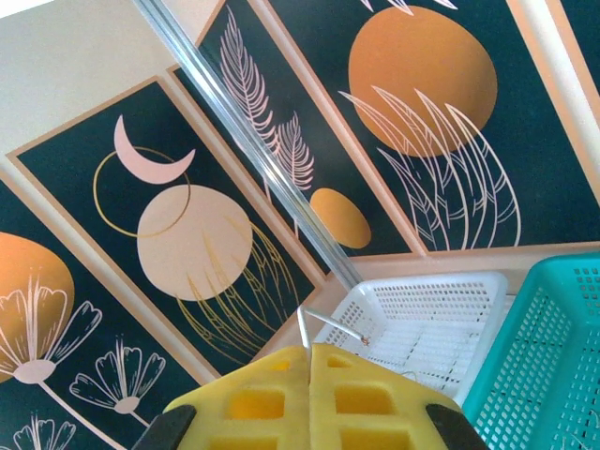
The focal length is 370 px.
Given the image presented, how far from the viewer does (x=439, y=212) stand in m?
0.666

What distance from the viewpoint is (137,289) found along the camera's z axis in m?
0.734

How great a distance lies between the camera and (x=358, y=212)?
0.818 m

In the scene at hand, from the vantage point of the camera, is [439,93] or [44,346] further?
[44,346]

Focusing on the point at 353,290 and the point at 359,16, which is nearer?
the point at 359,16

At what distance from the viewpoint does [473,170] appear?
0.565 m

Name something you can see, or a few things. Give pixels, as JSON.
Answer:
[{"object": "white cable", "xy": [302, 328]}]

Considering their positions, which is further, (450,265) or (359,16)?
(450,265)

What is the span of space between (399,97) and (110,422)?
0.768 m

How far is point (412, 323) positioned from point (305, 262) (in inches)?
11.94

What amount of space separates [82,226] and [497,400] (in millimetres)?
729

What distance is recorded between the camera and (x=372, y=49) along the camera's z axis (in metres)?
0.543

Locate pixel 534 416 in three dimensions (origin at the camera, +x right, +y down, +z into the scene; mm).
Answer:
(298, 238, 465)

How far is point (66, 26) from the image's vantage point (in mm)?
706

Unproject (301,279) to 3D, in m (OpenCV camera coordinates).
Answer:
(0.004, 0.128, 0.934)

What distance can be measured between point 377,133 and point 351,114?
0.190ft

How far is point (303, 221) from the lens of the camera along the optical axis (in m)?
0.939

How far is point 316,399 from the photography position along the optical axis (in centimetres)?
6.5
